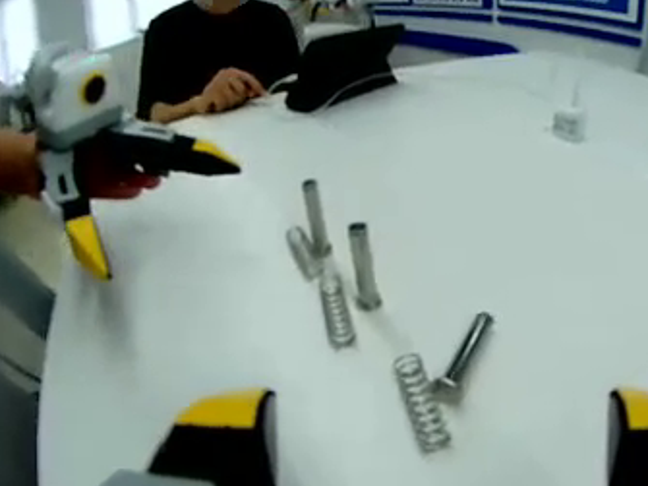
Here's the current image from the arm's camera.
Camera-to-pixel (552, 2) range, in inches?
75.3 inches

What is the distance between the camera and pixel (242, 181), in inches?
17.6 inches

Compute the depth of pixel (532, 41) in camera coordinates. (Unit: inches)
86.9 inches

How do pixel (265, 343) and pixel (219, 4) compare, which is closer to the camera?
pixel (265, 343)

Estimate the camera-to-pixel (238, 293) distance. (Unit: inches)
11.3 inches

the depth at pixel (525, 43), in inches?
89.7 inches

